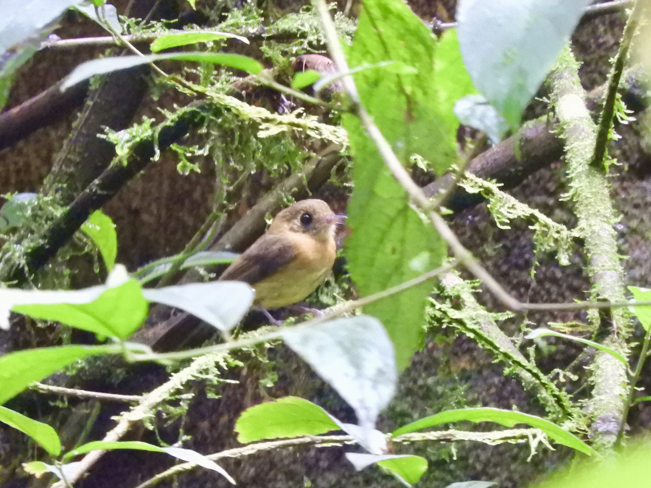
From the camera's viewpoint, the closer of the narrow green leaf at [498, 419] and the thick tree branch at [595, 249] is the narrow green leaf.
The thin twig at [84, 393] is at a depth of 51 cm.
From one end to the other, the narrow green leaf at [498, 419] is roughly 8 cm.
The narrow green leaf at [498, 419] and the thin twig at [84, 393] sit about 24 cm from each other.
